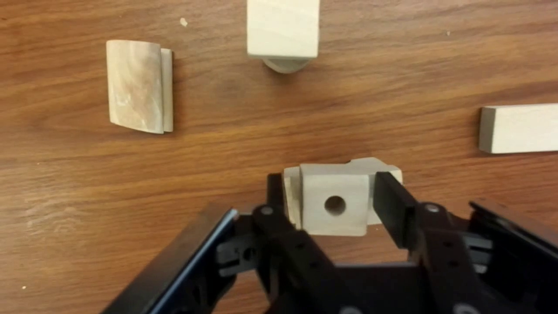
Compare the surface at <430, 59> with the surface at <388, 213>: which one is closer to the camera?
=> surface at <388, 213>
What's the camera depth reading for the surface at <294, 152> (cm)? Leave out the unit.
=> 21.4
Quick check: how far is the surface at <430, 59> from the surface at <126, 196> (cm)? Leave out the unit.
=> 22.1
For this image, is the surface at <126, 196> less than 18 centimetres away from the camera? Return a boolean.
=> false
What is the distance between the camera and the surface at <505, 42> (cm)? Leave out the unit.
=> 19.7
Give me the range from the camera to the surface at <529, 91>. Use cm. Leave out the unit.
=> 20.1
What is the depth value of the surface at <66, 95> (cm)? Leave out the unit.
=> 21.2
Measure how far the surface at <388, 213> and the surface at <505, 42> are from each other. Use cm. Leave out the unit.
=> 13.8
